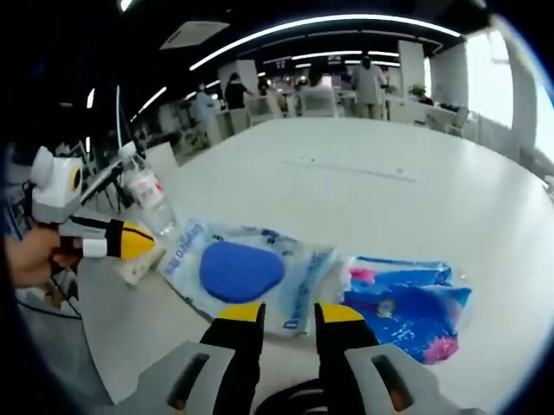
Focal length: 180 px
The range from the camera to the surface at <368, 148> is 43.5 centimeters.
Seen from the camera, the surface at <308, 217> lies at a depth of 25.8 centimeters.
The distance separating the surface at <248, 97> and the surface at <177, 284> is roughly 302.5 centimeters.
